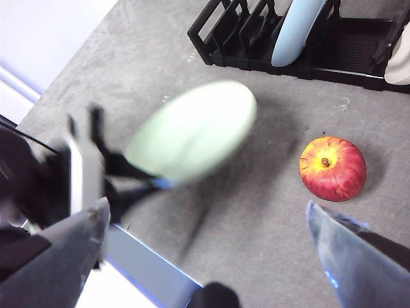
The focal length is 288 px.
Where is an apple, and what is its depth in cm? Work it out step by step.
Pixel: (333, 169)
Edge pixels: (333, 136), (333, 200)
Span in the image = 200 - 136 = 64 px
Actual span ~ 7.2 cm
Distance from the camera = focal length * actual span / span in the image = 288 * 7.2 / 64 = 32.4 cm
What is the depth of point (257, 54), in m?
0.502
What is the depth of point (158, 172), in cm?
38.1
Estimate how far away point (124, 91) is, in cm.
66.1
